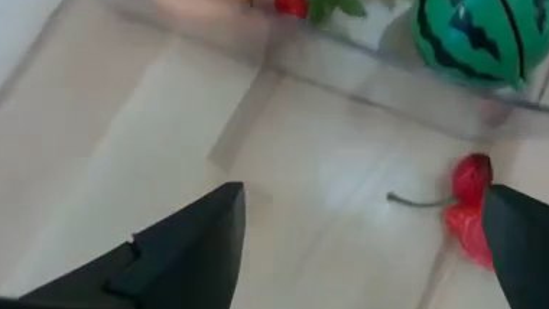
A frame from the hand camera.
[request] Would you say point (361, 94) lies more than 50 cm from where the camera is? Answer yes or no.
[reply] No
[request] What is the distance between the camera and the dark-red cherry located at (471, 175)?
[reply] 20.7 cm
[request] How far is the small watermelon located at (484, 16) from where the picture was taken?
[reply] 16.6 cm
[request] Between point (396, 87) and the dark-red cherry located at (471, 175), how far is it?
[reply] 5.5 cm
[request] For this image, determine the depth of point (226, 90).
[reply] 22.1 cm
